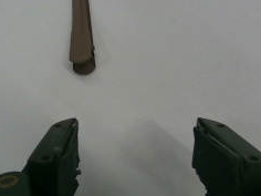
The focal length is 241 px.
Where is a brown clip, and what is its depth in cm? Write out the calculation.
Pixel: (81, 32)
Opposite edges: (70, 33), (90, 32)
Size in pixels = sqrt((90 - 70)**2 + (33 - 32)**2) = 20 px
Real size ~ 1.1 cm
Distance = focal length * real size / size in pixels = 241 * 1.1 / 20 = 13.3 cm
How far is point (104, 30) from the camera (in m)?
0.147
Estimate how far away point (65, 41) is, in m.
0.148
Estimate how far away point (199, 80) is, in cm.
14.0
